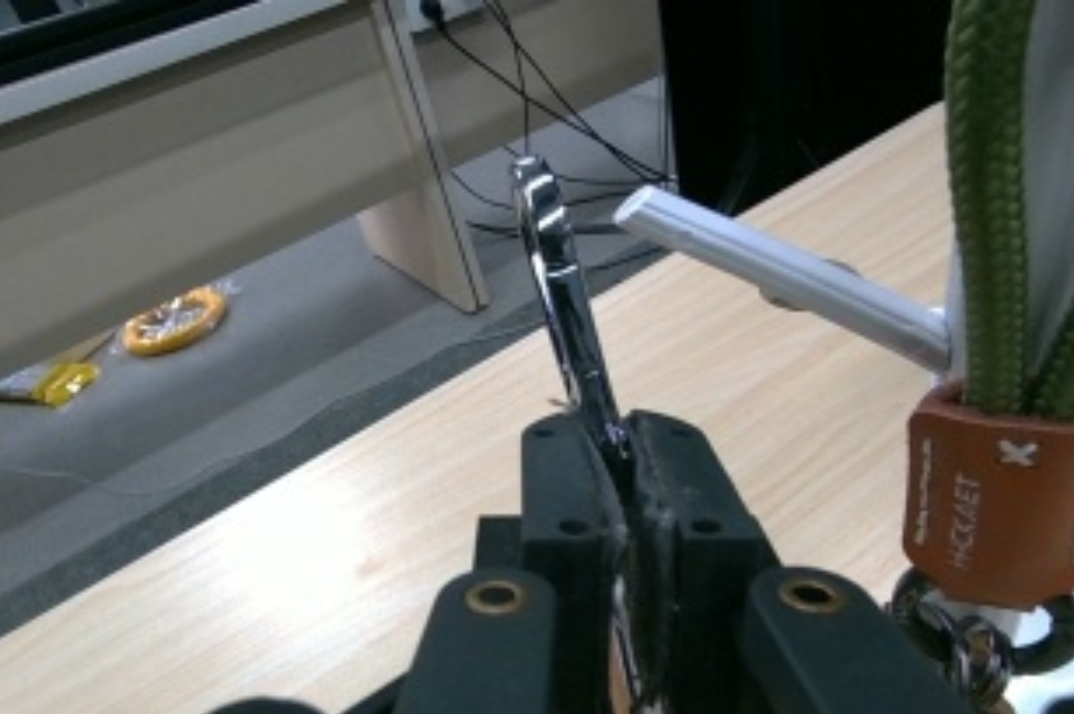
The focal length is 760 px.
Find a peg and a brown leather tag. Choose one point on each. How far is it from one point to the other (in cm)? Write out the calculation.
Peg: pixel (785, 274), depth: about 10.9 cm
Brown leather tag: pixel (1016, 495), depth: about 10.0 cm
Difference in the image plane: about 4.2 cm
Depth difference = 10.9 - 10.0 = 0.9 cm
Straight-line distance = sqrt(difference in the image plane^2 + depth difference^2) = sqrt(4.2^2 + 0.9^2) = 4.3 cm
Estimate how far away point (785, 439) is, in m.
0.300
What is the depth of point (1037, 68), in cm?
7.5
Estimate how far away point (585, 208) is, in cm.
188.4
